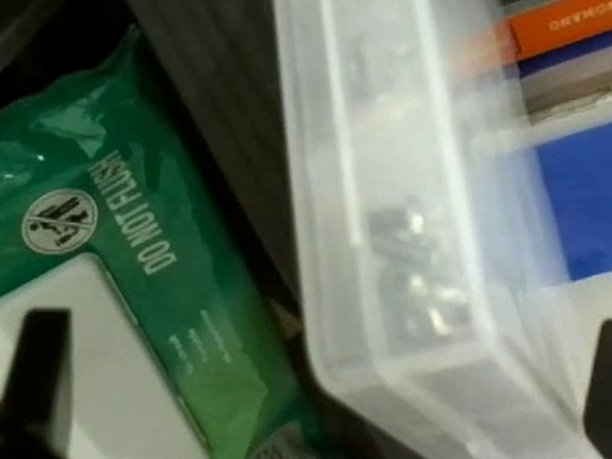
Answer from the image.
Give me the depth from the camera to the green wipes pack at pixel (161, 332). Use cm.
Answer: 38.1cm
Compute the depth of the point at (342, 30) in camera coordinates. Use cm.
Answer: 15.2cm
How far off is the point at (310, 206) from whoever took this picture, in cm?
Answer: 14.1cm
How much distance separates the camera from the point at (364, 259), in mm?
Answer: 136mm
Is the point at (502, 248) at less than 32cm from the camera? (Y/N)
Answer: Y
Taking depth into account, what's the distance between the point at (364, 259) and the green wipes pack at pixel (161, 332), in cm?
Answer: 25.6cm
